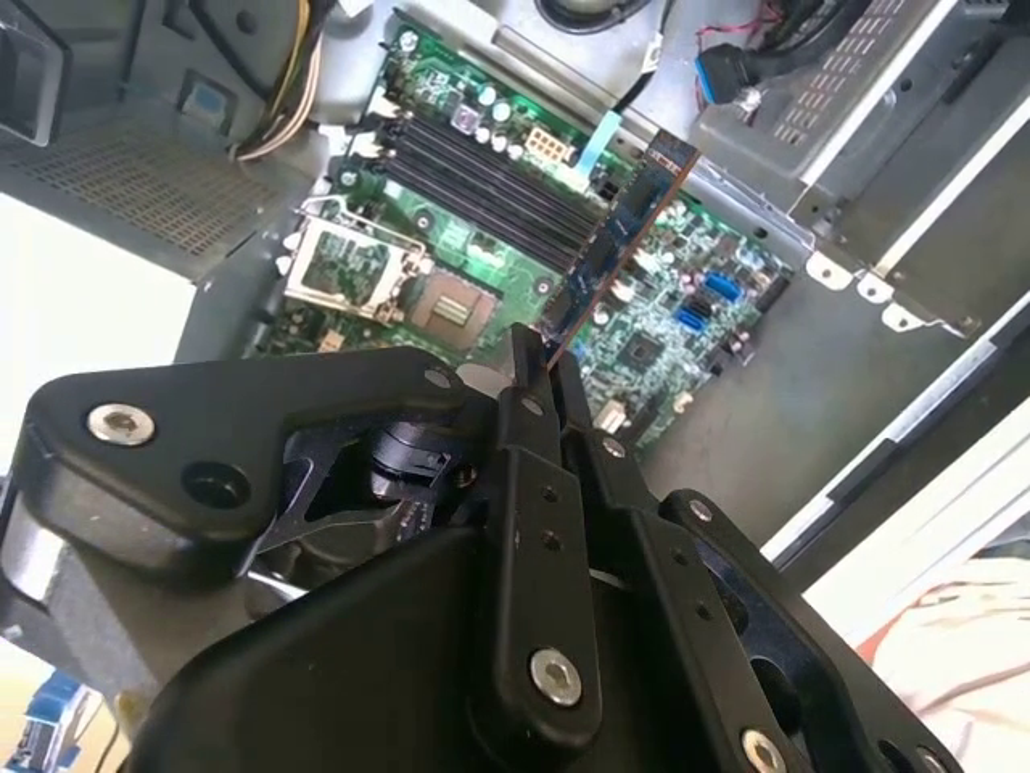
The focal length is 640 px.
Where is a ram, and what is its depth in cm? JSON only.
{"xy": [618, 242], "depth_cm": 14.2}
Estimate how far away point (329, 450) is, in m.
0.096
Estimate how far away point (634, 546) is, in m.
0.090
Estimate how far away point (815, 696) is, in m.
0.086
